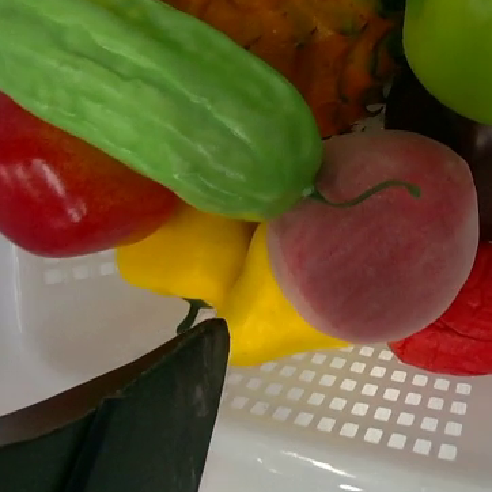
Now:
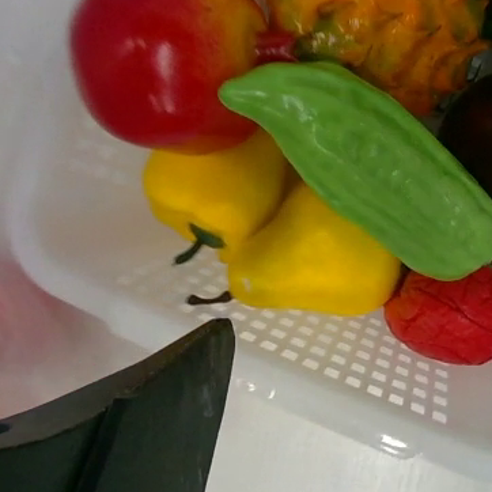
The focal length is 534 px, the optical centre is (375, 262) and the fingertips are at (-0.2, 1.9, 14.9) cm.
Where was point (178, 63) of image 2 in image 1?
[58, 174]
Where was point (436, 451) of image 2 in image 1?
out of view
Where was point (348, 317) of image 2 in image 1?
[360, 342]
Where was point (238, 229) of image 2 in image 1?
[210, 290]
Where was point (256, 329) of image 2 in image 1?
[250, 390]
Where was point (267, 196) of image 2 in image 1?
[226, 253]
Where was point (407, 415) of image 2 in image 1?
[405, 462]
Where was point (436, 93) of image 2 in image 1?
[351, 97]
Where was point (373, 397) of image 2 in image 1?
[368, 445]
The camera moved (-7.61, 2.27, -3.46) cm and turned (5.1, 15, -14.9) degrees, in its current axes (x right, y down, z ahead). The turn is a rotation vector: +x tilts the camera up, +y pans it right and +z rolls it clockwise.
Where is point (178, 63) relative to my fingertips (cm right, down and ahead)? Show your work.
Match in image 1: (58, 174)
Lens distortion: small
Without the rotation = (58, 174) rotated by (-5.1, -15, 14.9) degrees = (-123, 94)
Shift in x = -123 - 178 = -301 px
Pixels from centre = -123 - 375 = -498 px
Depth = (focal length × move right - pixels from centre × move ahead) / shift = (534 × (-7.61) - (-498) × (-3.46)) / (-301) = (-4063.74 - 1723.08) / (-301) = -5786.82 / (-301) = 19.2 cm
Right of the camera = (x - centre x) × depth / focal length = (178 - 375) × 19.2 / 534 = -7.1 cm
Down from the camera = (y - centre y) × depth / focal length = (63 - 262) × 19.2 / 534 = -7.2 cm
From the fingertips = (right, down, depth) - fingertips = (-7.1, -7.2, 19.2) - (-0.2, 1.9, 14.9) = (-6.9, -9.1, 4.3) cm
Would the fingertips close on that exact spot? no
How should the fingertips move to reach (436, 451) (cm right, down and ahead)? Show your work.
Match in image 1: out of view, so can't triangulate
Estimated depth ≈ 22.1 cm
Right of the camera = (x - centre x) × depth / focal length = (436 - 375) × 22.1 / 534 = 2.5 cm
Down from the camera = (y - centre y) × depth / focal length = (451 - 262) × 22.1 / 534 = 7.8 cm
From the fingertips = (right, down, depth) - fingertips = (2.5, 7.8, 22.1) - (-0.2, 1.9, 14.9) = (2.7, 5.9, 7.2) cm
Would the fingertips close on that exact spot? no
